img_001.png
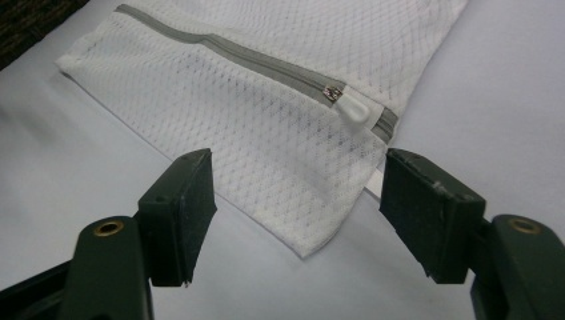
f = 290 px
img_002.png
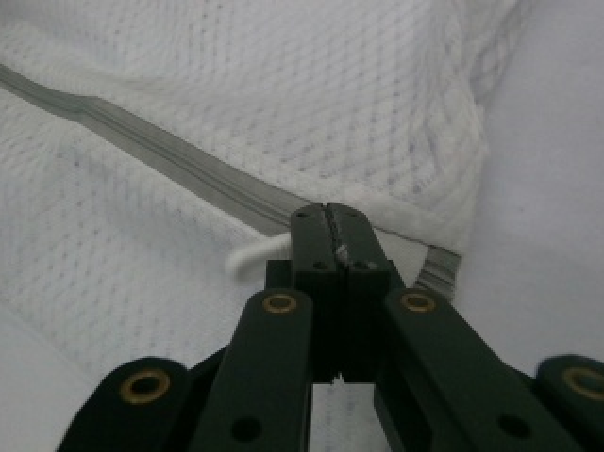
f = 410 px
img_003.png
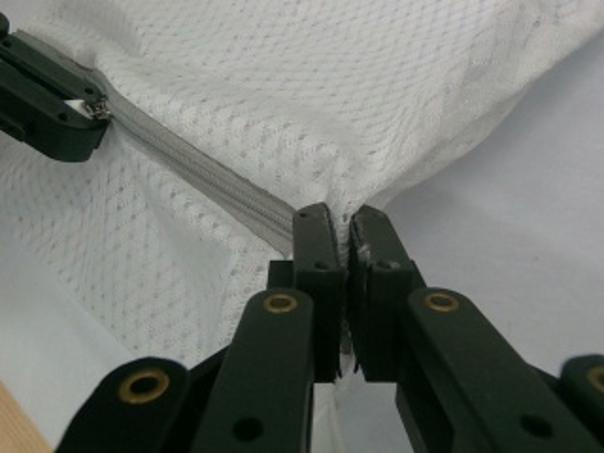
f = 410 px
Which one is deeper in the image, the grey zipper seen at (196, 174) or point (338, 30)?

Point (338, 30)

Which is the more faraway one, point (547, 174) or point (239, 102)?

Point (547, 174)

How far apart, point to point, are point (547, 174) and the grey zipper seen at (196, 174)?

0.124 m

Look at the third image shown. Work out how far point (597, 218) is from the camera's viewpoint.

0.137 m

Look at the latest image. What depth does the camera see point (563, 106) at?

0.154 m

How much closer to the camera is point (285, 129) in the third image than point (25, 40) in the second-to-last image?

0.101 m

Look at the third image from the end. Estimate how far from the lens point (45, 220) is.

0.184 m

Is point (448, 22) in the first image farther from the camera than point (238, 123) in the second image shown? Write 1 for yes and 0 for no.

1

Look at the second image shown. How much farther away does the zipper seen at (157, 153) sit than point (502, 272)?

0.033 m

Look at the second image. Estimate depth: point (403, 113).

0.135 m

